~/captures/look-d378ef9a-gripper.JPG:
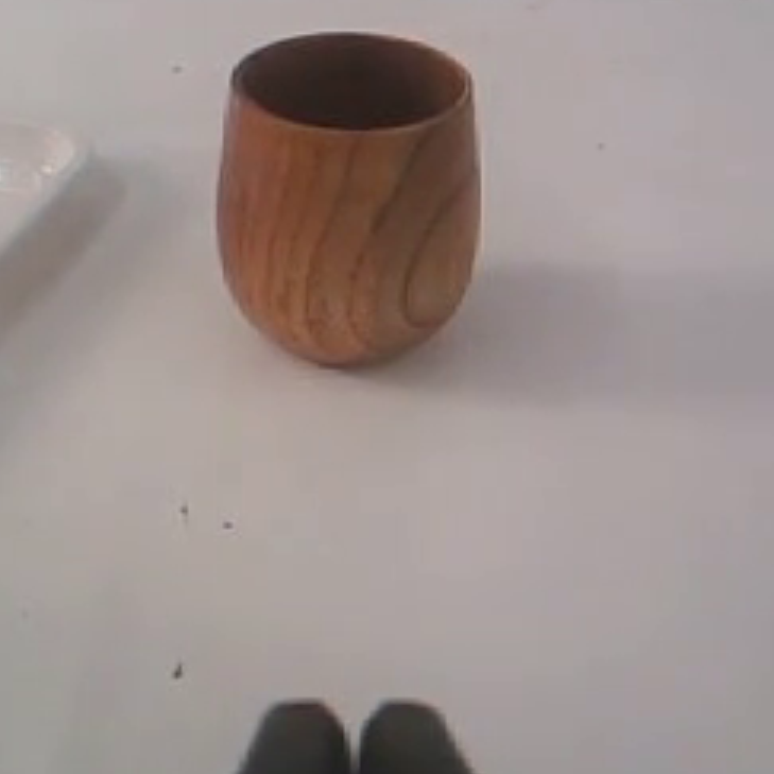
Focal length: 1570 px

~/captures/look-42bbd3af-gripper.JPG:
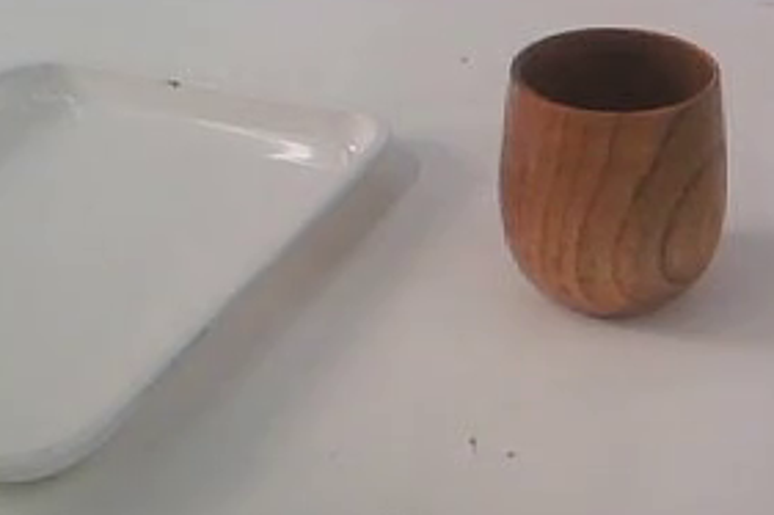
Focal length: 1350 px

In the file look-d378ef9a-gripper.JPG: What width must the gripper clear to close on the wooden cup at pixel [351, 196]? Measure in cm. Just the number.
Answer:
7.3
